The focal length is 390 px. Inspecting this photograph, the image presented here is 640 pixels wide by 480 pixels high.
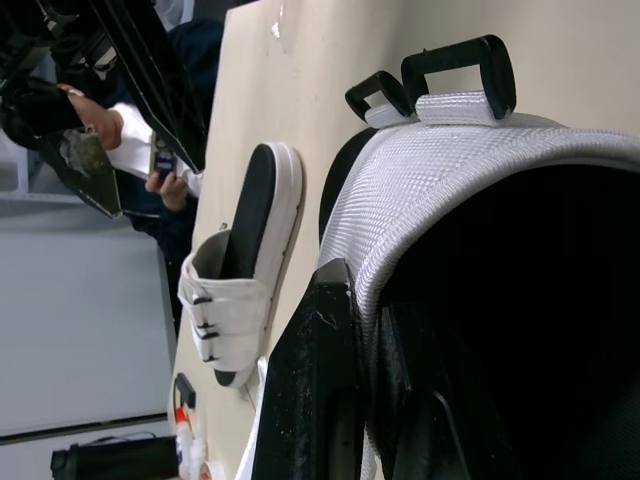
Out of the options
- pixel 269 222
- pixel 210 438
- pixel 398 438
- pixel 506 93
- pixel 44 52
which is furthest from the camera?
pixel 210 438

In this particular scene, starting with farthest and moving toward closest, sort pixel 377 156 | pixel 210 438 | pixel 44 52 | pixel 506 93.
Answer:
pixel 210 438, pixel 44 52, pixel 377 156, pixel 506 93

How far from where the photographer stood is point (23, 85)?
0.18m

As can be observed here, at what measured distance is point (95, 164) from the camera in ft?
0.62

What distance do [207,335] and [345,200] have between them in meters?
0.29

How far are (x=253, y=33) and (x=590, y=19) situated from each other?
43.5 cm

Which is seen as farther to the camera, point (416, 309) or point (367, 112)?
point (367, 112)

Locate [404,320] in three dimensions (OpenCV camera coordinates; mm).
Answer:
(14, 14, 66)

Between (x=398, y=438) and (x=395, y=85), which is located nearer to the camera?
(x=398, y=438)

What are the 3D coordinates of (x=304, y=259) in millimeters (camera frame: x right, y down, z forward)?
(-15, 17, 330)

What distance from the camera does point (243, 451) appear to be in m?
0.43

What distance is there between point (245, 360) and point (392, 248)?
13.79 inches

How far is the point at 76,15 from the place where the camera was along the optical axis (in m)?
0.16

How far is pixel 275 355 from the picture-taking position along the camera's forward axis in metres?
0.07

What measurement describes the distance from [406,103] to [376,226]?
5.1cm

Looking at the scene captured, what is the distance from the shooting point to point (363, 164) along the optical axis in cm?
12.3

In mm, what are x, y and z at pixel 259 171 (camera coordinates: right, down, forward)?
(-55, -60, 347)

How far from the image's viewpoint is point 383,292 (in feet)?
0.23

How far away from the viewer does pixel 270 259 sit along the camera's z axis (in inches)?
13.67

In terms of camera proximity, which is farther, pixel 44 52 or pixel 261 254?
pixel 261 254

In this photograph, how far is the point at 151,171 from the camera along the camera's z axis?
0.93 metres

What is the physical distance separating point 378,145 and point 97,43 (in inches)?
5.30
